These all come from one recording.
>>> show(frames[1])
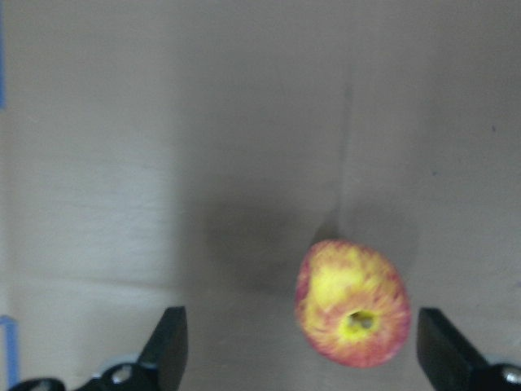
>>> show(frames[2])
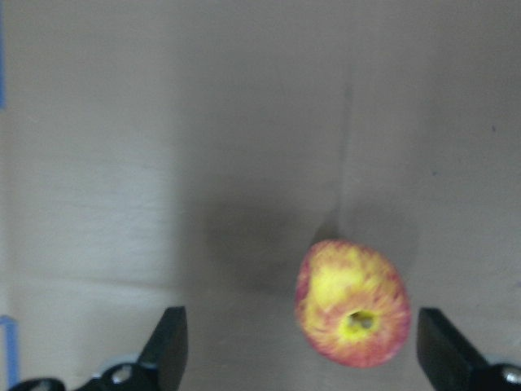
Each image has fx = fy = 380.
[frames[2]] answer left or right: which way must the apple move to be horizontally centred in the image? left
